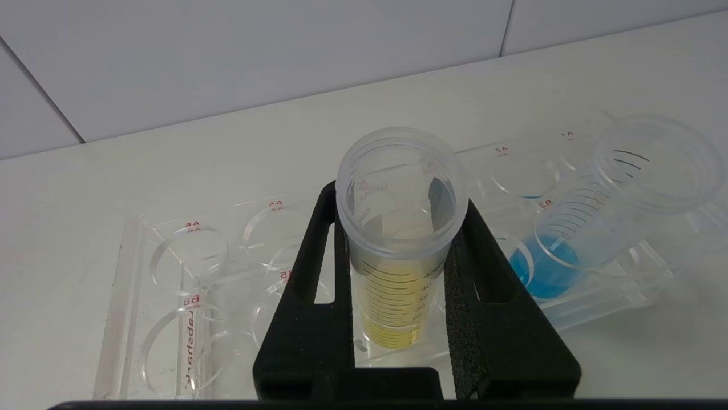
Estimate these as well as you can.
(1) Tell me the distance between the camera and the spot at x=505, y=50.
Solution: Approx. 355 mm
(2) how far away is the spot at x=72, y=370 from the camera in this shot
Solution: Approx. 196 mm
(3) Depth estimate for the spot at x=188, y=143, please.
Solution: Approx. 312 mm
